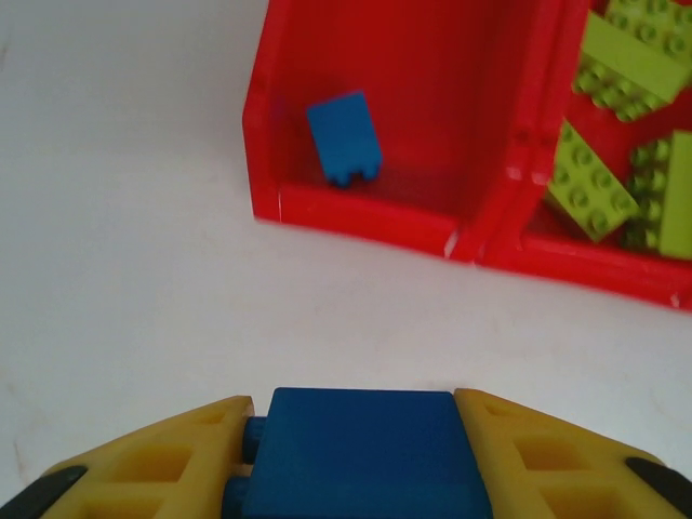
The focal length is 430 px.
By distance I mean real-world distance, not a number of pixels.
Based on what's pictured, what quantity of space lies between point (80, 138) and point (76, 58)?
0.163ft

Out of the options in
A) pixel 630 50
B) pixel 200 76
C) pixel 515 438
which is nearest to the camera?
pixel 515 438

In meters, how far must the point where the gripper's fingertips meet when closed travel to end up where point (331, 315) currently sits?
0.164

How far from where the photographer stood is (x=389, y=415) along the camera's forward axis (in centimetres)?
8.2

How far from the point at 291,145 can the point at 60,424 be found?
226 millimetres

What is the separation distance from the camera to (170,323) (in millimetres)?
261

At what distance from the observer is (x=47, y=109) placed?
0.261m

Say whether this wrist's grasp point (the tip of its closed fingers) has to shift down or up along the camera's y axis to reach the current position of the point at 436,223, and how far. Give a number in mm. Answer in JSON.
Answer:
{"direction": "up", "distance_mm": 52}

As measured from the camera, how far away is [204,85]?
10.18 inches

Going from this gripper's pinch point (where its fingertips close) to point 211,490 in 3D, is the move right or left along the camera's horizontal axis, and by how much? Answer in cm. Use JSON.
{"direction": "left", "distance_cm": 2.2}

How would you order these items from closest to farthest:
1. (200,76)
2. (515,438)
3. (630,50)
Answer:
(515,438)
(630,50)
(200,76)

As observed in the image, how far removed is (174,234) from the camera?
260 mm

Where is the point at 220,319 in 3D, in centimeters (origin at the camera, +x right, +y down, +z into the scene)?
(-7.7, 3.7, 26.0)

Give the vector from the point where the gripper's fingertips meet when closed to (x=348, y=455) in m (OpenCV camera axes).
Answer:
(-0.001, -0.001, -0.020)

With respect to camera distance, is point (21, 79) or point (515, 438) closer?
point (515, 438)

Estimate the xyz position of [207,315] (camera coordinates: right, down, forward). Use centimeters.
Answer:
(-8.5, 3.4, 26.0)

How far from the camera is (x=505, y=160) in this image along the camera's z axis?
0.579ft

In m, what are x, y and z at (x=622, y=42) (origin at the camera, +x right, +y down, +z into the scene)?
(0.142, -0.111, 0.216)

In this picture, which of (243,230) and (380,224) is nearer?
(380,224)

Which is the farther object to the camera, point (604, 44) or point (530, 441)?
point (604, 44)

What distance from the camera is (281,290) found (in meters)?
0.258

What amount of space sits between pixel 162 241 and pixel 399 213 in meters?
0.148

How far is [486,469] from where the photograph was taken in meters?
0.069

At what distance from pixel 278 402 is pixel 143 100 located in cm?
24.3

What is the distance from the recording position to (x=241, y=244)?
0.259 meters

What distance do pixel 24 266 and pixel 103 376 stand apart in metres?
0.085

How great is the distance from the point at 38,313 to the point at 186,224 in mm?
110
